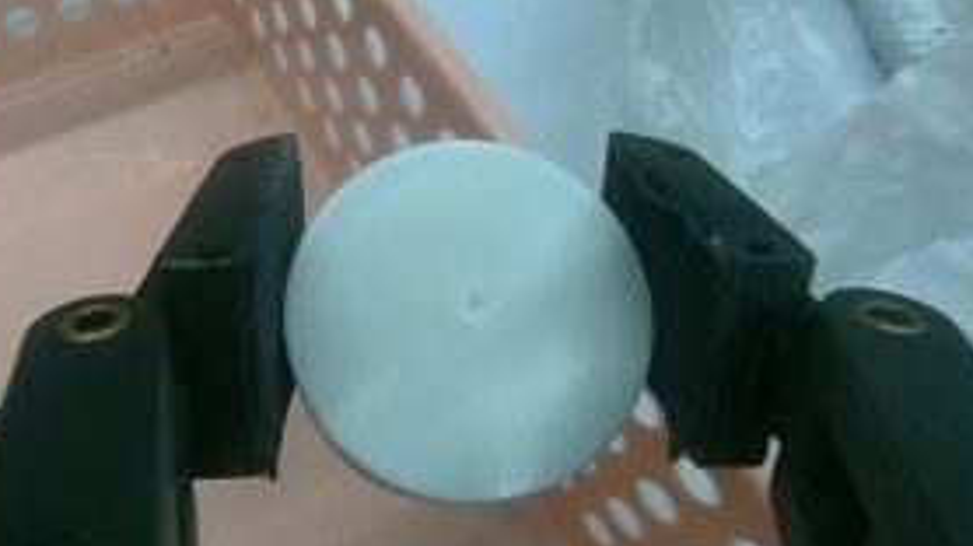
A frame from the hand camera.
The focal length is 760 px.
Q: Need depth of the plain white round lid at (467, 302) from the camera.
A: 7.7 centimeters
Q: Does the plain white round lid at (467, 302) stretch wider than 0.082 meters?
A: no
